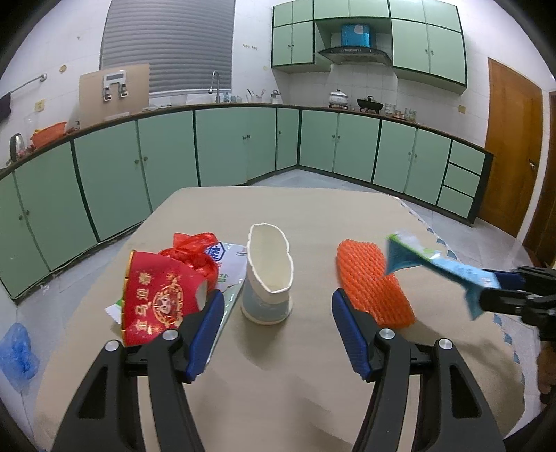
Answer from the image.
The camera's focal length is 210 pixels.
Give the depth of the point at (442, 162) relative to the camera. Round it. 1.4 m
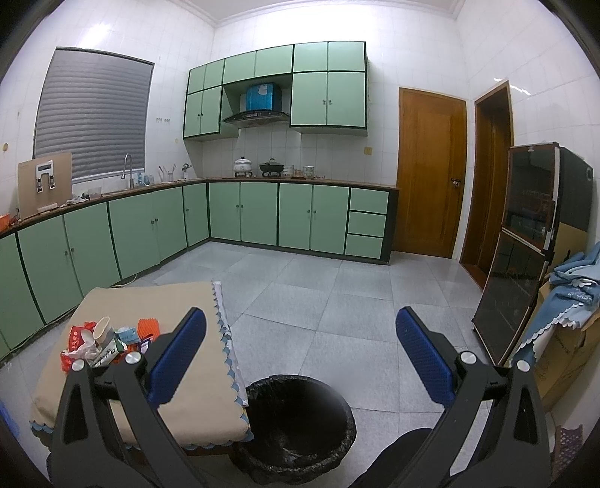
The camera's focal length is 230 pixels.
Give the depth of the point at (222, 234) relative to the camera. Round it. 2.7 m
